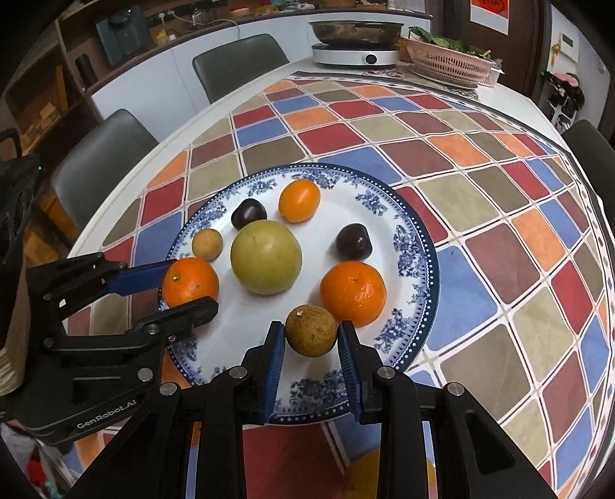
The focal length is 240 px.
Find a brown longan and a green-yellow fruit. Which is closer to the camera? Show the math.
Brown longan: at (311, 330), depth ≈ 11.1 cm
Green-yellow fruit: at (265, 256), depth ≈ 13.9 cm
Depths: 11.1 < 13.9
Closer to the camera: brown longan
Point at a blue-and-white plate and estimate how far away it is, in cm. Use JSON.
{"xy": [415, 245], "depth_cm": 15.9}
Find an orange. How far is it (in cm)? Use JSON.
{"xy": [191, 282], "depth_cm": 13.4}
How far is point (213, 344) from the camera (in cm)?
14.8
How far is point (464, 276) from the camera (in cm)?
15.5
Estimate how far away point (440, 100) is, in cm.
32.1
